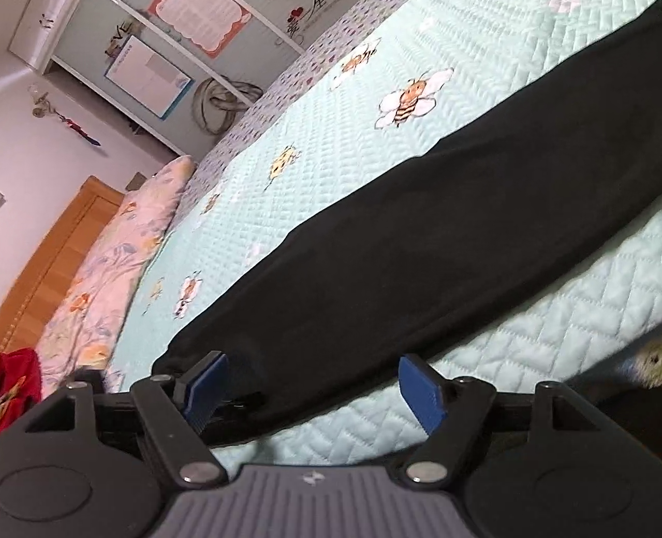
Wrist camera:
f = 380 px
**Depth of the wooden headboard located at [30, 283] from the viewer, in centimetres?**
I'd estimate 150cm.

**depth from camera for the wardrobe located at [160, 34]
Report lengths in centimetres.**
Roughly 227cm from the viewpoint.

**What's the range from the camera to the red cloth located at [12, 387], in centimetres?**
Approximately 102cm.

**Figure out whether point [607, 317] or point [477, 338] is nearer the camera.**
Point [607, 317] is closer to the camera.

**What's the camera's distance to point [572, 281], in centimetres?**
Somewhere near 19cm.

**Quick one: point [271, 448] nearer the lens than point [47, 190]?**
Yes

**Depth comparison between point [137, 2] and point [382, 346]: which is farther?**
Looks like point [137, 2].

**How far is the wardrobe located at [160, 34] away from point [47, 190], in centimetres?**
It comes to 139cm.

